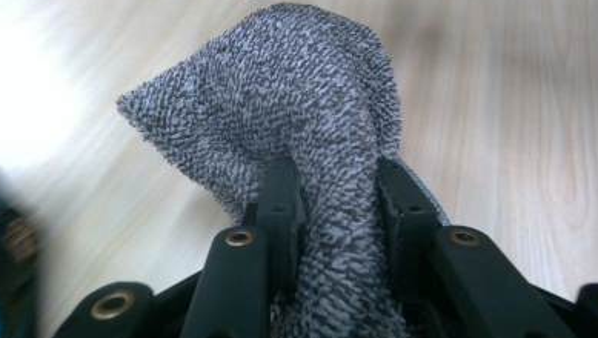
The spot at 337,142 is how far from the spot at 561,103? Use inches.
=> 7.5 inches
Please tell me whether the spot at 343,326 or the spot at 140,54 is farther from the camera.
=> the spot at 140,54
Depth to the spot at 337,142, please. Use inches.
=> 3.3 inches
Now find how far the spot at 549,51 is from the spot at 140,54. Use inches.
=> 10.5 inches
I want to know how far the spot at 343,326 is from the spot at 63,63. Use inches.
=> 8.4 inches
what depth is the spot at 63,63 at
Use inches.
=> 7.6 inches
